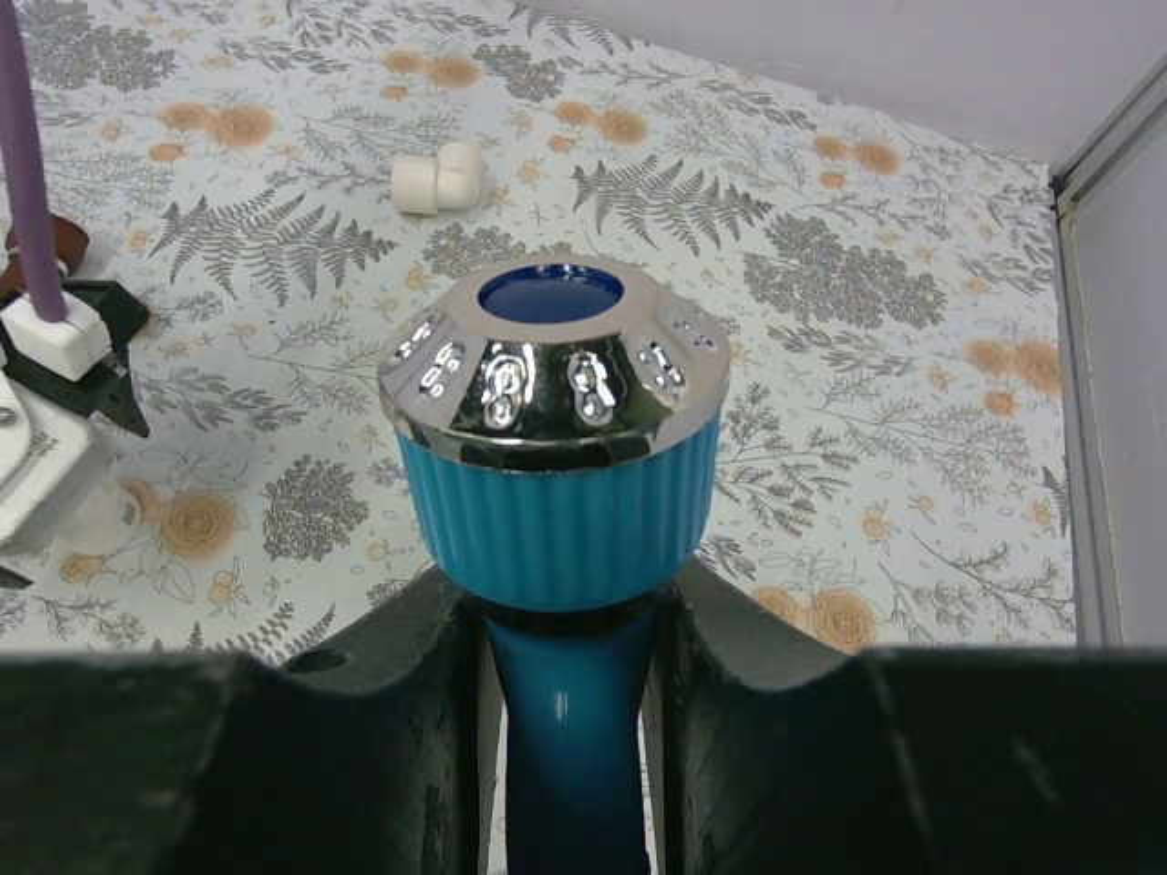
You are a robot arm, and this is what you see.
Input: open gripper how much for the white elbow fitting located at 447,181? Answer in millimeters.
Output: 38 millimeters
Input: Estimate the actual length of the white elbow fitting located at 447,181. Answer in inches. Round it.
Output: 2 inches
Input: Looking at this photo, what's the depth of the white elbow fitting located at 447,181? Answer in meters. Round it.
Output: 0.48 meters
